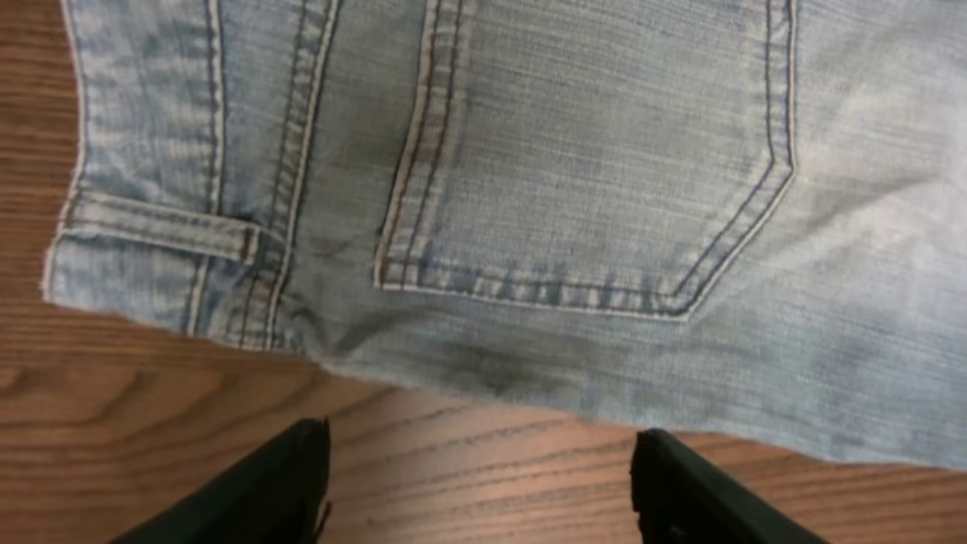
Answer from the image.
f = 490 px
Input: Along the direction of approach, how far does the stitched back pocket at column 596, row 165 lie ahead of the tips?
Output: about 10cm
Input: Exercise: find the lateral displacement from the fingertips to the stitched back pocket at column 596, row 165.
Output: right by 4cm
